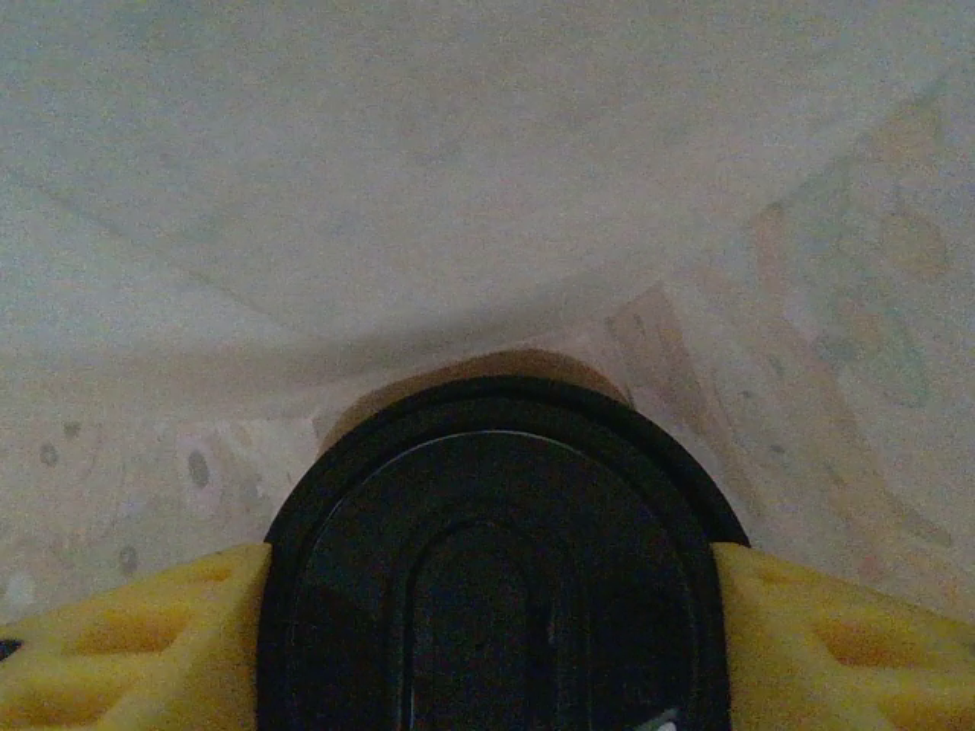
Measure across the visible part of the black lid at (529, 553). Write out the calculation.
Real size ~ 6.2 cm
Endpoints: (273, 553), (710, 553)
Size in pixels = 710 - 273 = 437 px
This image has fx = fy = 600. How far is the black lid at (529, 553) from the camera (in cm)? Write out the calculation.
Distance = focal length * real size / size in pixels = 600 * 6.2 / 437 = 8.5 cm
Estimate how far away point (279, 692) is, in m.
0.081
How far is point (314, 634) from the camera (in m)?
0.082
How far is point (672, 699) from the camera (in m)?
0.079
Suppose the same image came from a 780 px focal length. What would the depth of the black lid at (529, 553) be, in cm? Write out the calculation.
Distance = focal length * real size / size in pixels = 780 * 6.2 / 437 = 11.1 cm
